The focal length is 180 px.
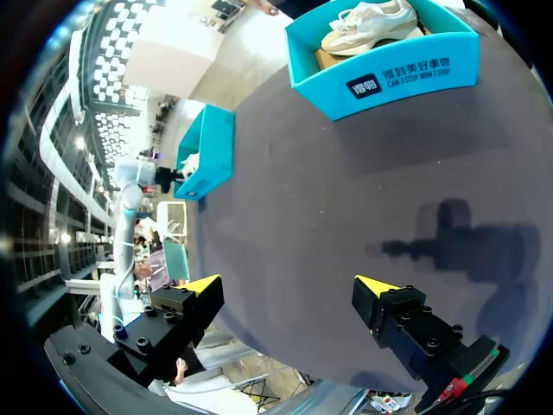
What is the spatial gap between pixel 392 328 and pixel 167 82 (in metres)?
7.239

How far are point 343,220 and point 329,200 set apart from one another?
0.053 m

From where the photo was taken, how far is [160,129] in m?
5.638

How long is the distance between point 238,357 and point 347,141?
78.37 inches

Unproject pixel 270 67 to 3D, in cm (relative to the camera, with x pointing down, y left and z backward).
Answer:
(-192.8, 23.4, -183.5)

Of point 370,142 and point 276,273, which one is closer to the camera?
point 370,142

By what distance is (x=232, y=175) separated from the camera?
2.077 ft

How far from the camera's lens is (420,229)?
0.811 feet

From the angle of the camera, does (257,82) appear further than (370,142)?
Yes

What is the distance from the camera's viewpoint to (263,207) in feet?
1.669

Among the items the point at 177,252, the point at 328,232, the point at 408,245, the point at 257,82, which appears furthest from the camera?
the point at 257,82

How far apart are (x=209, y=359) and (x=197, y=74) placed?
272.52 inches

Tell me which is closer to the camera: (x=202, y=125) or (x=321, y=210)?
(x=321, y=210)

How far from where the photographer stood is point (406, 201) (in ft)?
0.873

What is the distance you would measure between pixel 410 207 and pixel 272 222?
13.18 inches

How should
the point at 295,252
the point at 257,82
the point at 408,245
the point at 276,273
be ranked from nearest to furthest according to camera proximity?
the point at 408,245
the point at 295,252
the point at 276,273
the point at 257,82

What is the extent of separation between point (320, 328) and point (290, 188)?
0.347 meters

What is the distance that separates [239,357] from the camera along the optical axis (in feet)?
4.438

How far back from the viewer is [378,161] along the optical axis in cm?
30.2

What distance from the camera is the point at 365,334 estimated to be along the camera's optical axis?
0.290m

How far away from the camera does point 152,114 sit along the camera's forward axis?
4.814 m

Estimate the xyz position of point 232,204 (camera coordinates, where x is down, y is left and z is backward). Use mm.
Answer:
(-28, 195, -618)

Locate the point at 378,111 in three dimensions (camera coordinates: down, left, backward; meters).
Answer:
(-0.204, -0.183, -0.295)
